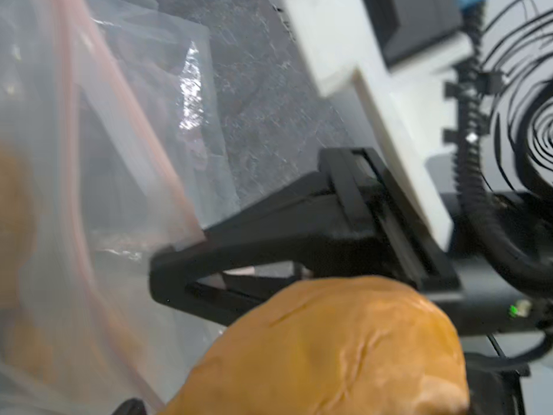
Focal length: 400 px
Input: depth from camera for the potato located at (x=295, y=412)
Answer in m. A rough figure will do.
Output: Somewhere near 0.08m.
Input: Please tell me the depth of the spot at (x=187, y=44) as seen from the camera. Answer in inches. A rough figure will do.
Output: The depth is 17in.
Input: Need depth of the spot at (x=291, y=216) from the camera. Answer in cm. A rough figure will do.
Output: I'd estimate 15cm.
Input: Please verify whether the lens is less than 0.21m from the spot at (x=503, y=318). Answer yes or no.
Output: Yes.
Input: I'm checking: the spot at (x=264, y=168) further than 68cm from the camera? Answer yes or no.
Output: No.
